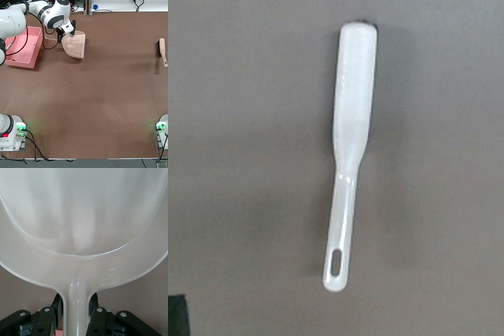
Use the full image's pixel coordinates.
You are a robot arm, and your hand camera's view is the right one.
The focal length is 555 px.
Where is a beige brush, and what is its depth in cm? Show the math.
Pixel: (353, 142)
Edge pixels: (337, 290), (359, 22)
Span in pixels = √((359 - 337)² + (290 - 22)²) = 269 px
Real span ≈ 27.5 cm
Depth = focal length × real span / span in pixels = 555 × 27.5 / 269 = 56.7 cm
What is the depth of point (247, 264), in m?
0.647
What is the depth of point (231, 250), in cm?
64.6
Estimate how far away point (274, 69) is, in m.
0.622
